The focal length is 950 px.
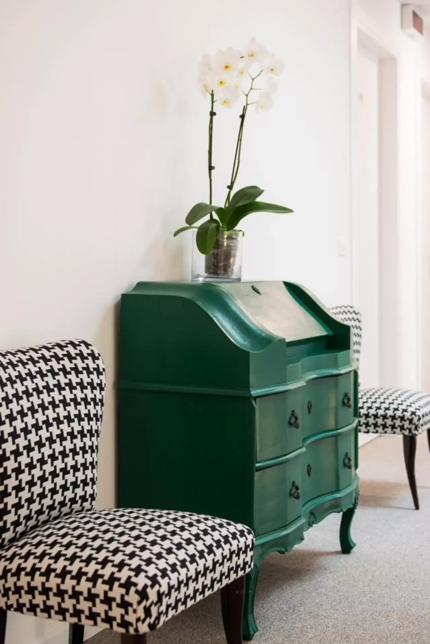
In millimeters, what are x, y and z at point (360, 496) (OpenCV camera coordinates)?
(658, 791, 4312)

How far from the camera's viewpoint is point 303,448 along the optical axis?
2.83 metres

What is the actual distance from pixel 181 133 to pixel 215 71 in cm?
24

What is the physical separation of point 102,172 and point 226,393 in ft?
2.36

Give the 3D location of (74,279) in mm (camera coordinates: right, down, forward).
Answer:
(-380, -114, 2589)

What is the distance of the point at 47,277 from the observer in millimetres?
2473

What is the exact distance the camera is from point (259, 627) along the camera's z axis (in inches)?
108

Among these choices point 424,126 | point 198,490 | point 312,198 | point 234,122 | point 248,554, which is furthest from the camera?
point 424,126

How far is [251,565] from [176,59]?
1.68m

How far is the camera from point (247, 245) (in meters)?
3.66

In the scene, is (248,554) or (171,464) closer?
(248,554)

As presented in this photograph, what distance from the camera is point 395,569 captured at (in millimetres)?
3258

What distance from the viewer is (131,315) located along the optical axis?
2.75 metres

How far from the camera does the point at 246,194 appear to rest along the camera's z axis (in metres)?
3.00

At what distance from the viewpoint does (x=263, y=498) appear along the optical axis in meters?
2.62

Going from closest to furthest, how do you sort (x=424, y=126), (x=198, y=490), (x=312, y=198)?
(x=198, y=490) → (x=312, y=198) → (x=424, y=126)

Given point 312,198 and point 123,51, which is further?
point 312,198

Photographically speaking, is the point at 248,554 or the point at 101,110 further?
the point at 101,110

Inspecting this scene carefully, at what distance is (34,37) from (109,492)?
1.28 m

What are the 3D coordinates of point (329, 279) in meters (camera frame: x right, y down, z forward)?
(0.55, -0.21, 4.58)

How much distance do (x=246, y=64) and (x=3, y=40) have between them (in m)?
0.97

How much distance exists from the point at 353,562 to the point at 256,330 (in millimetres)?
1141

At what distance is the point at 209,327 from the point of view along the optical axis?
262 cm
